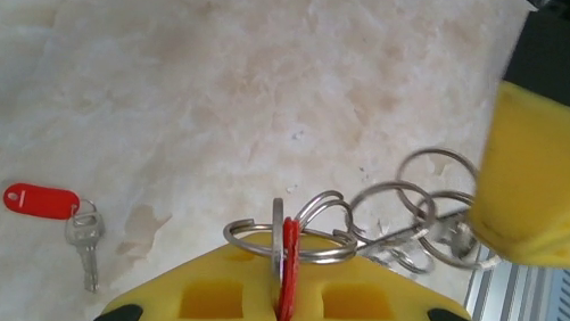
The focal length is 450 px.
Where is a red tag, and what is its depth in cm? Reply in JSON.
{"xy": [27, 199], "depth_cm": 30.3}
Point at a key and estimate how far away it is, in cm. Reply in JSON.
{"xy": [85, 228], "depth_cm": 31.6}
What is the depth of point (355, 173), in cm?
42.5
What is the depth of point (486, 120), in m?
0.526
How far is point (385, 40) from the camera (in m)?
0.518
